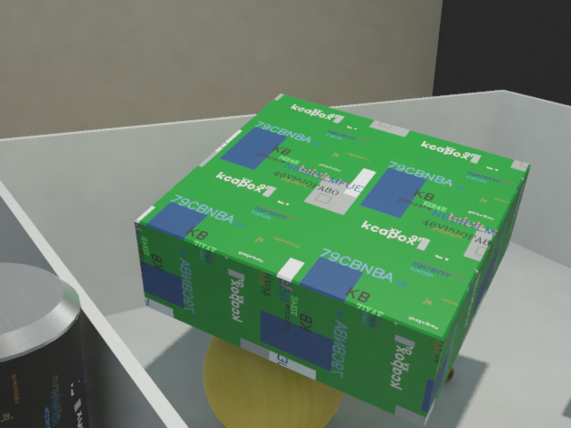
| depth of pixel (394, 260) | 0.28m |
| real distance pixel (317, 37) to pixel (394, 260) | 3.43m |
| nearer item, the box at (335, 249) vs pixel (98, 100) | the box at (335, 249) |
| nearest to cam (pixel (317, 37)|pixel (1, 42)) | pixel (1, 42) |
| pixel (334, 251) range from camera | 0.28m |
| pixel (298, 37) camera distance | 3.52m |
